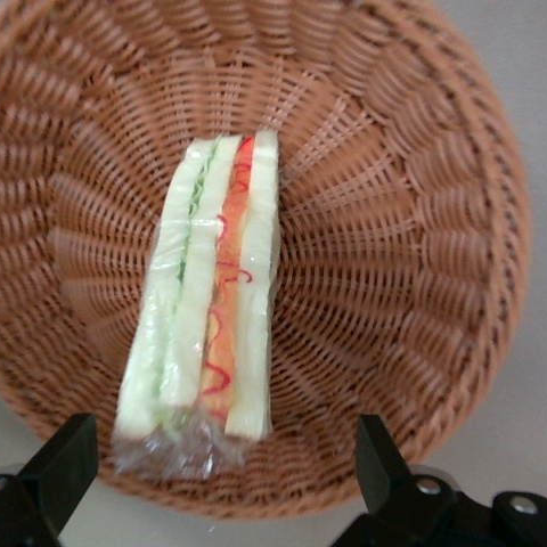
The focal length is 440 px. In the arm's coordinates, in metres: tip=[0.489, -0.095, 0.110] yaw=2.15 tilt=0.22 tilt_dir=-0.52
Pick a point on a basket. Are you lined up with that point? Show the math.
Basket: pixel (441, 228)
Where the gripper would land: (230, 420)
Gap right in the image ≈ 0.086 m
Gap up in the image ≈ 0.060 m
Image right, in the arm's axes = (cos(yaw), sin(yaw)) = (cos(2.15), sin(2.15)) = (-0.547, 0.837)
Image up, in the arm's axes = (-sin(yaw), cos(yaw)) = (-0.837, -0.547)
Move = gap right * image right + gap up * image up = 0.086 * (-0.547, 0.837) + 0.060 * (-0.837, -0.547) = (-0.097, 0.039) m
New position = tip + move = (0.489, -0.095) + (-0.097, 0.039) = (0.392, -0.056) m
Distance to move = sqrt((-0.097)^2 + 0.039^2) = 0.105 m
Lined up (within 0.02 m)? 0.105 >= 0.02, so no
